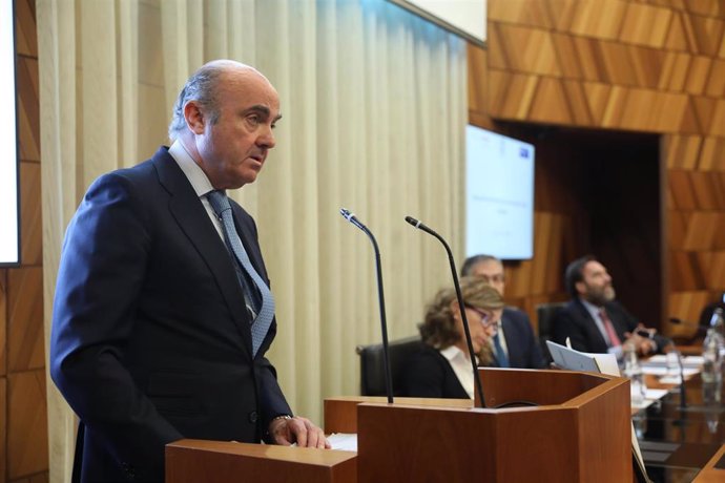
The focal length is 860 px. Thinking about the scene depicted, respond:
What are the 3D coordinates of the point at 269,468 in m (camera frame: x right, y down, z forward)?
(-0.14, 0.34, 1.28)

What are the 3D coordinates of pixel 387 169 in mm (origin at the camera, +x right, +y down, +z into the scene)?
(142, -415, 4934)

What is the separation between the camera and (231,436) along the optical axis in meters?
1.79

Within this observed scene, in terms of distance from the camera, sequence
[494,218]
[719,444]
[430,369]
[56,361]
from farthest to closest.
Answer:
[494,218], [430,369], [719,444], [56,361]

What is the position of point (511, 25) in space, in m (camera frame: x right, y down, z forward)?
(1.12, -1.62, 6.45)

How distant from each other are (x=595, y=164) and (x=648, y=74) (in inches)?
74.4

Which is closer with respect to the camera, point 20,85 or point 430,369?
point 20,85

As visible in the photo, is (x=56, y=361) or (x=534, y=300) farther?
(x=534, y=300)

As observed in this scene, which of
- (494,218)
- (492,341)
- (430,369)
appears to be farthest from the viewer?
(494,218)

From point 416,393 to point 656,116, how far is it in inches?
199

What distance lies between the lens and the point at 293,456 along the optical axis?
4.22 ft

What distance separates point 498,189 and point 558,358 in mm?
4423

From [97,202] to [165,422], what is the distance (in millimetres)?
467

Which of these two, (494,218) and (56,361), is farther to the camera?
(494,218)

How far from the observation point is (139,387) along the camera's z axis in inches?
66.4

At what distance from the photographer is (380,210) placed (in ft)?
16.1

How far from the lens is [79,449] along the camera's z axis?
1.78 meters

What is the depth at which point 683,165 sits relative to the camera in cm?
768

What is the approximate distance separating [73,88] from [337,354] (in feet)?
7.08

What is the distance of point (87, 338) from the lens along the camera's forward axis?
1.56 m

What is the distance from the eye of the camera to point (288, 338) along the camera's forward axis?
13.5ft

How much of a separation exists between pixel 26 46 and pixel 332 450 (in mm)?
2084

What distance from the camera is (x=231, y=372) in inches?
70.1
